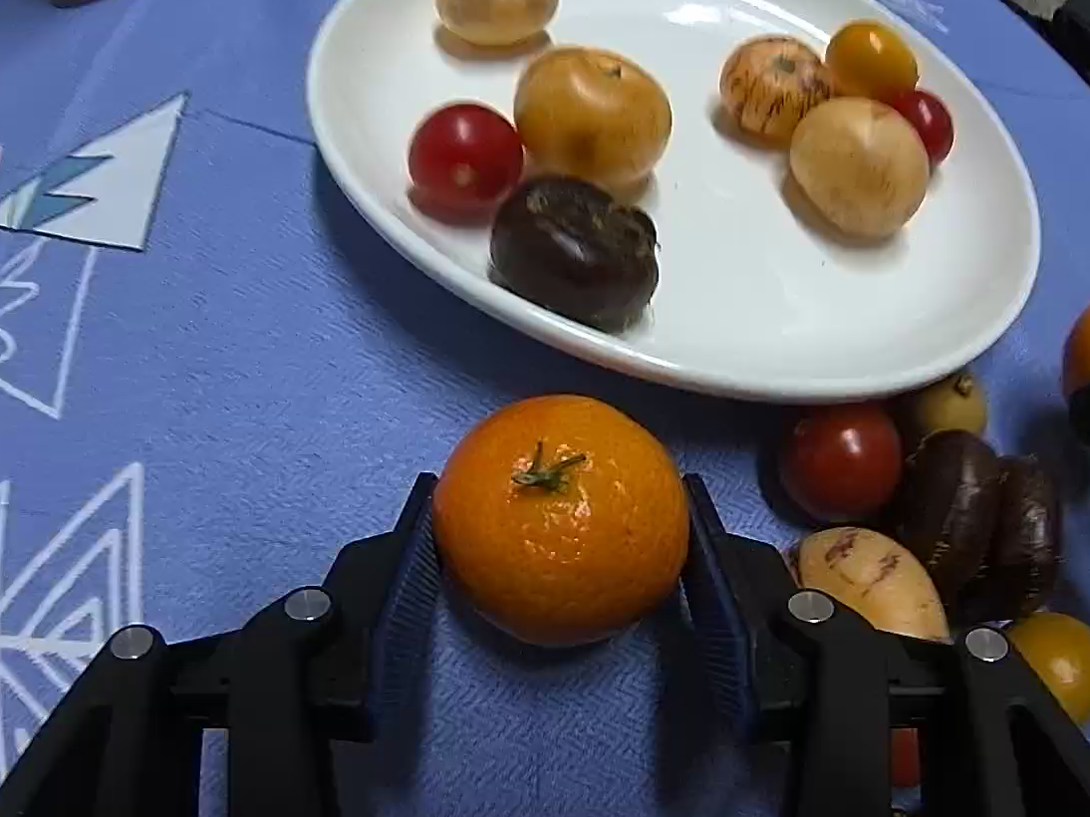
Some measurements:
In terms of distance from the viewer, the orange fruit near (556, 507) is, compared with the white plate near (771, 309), closer.
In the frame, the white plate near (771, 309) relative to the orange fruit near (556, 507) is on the right.
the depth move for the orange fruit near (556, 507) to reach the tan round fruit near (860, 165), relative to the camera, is farther
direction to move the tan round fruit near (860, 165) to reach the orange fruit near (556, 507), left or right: left
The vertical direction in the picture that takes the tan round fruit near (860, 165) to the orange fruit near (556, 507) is down.
